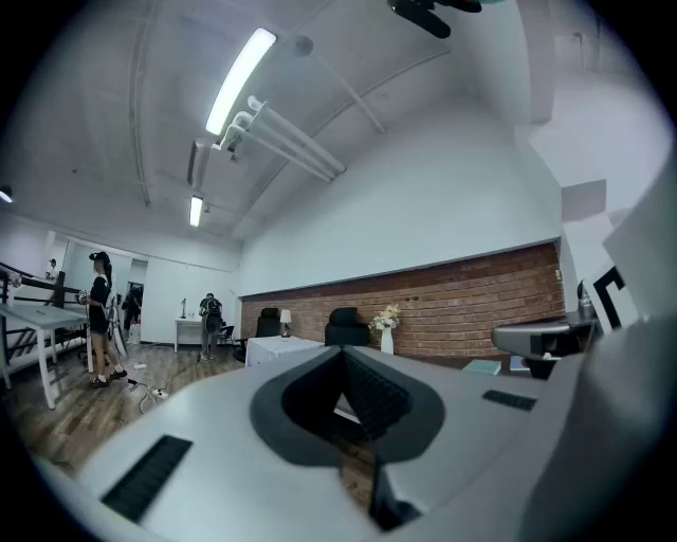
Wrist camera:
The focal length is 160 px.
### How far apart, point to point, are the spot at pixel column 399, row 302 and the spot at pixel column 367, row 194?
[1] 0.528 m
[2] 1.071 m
2

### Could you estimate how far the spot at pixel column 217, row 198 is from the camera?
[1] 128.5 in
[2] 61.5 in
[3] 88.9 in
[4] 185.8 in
3

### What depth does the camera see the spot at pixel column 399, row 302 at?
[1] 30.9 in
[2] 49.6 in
2

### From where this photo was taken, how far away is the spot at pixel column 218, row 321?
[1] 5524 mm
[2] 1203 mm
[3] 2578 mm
3

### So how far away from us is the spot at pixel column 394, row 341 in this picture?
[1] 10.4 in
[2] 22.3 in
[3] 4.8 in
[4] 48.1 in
4

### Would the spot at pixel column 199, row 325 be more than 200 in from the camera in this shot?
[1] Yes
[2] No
2

